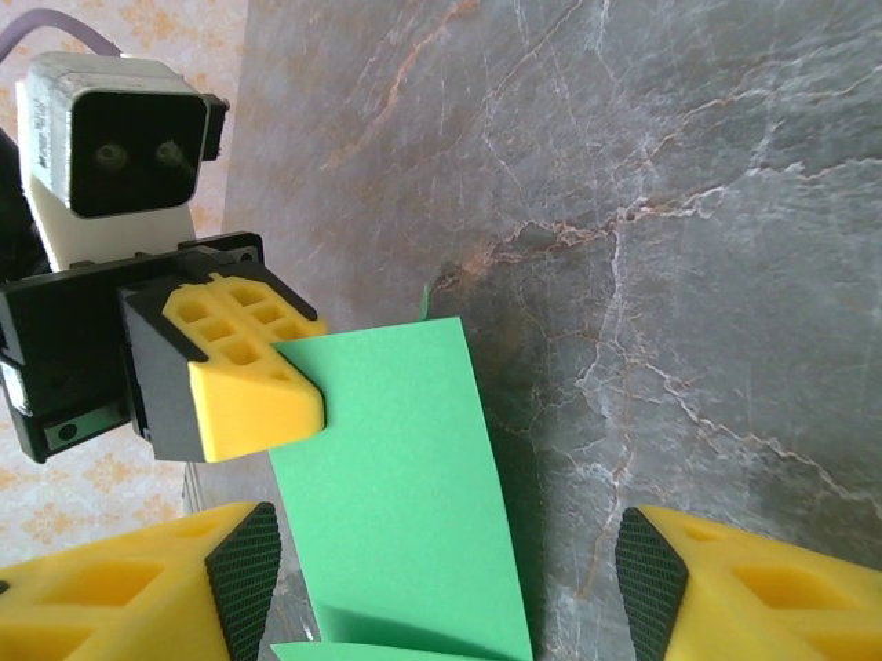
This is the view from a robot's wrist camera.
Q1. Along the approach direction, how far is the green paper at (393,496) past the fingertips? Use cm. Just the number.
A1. 5

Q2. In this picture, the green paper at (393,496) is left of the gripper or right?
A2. left

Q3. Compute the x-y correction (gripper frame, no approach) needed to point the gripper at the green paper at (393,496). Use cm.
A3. left: 2, down: 4

